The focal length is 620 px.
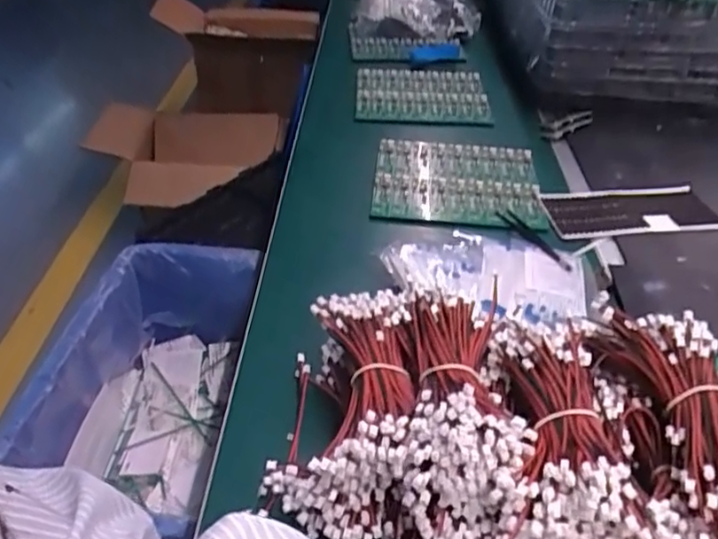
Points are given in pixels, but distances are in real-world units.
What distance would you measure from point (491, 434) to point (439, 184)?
430 mm

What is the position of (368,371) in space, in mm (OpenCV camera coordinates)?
(7, 72, 433)

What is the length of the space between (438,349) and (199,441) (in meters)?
0.470

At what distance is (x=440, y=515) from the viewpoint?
379 mm

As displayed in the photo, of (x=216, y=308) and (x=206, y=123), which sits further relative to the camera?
(x=206, y=123)

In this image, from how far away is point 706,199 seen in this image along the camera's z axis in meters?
0.725

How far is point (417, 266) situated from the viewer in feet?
2.015

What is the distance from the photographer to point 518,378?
0.425m

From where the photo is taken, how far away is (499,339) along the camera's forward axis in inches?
17.53

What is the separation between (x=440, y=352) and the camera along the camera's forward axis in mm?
433

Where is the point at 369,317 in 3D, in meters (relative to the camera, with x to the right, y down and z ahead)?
(0.008, 0.036, 0.463)

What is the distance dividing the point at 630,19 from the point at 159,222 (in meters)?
1.065

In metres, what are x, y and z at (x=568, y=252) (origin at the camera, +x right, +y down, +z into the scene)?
(0.219, -0.018, 0.645)

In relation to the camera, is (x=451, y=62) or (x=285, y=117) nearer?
(x=451, y=62)

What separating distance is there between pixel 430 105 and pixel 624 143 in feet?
0.917

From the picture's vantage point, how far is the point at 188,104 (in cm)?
176.5

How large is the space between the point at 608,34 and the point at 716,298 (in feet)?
1.400

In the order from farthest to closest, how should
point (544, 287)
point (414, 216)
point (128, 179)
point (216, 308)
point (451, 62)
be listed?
1. point (128, 179)
2. point (451, 62)
3. point (216, 308)
4. point (414, 216)
5. point (544, 287)

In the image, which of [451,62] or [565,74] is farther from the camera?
[451,62]

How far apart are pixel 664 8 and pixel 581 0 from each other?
0.477ft

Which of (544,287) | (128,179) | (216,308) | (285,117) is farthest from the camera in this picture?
(285,117)

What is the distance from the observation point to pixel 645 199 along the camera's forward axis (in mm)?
726

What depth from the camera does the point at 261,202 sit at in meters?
1.315
